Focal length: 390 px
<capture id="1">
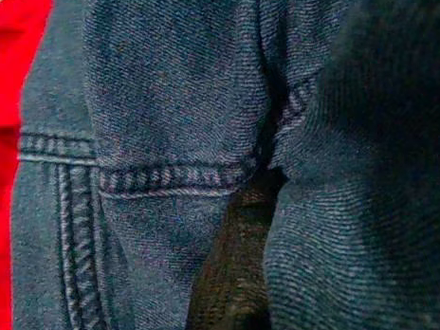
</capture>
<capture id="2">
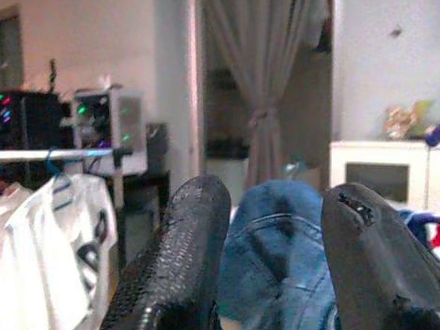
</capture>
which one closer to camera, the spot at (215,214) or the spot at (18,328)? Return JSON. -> {"answer": "spot at (215,214)"}
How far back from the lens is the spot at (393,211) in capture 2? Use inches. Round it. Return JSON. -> {"answer_in": 3}
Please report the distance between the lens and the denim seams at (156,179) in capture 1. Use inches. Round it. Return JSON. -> {"answer_in": 4}
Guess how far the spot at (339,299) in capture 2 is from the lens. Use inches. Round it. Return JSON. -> {"answer_in": 3}
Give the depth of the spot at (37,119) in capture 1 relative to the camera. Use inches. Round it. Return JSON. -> {"answer_in": 5}
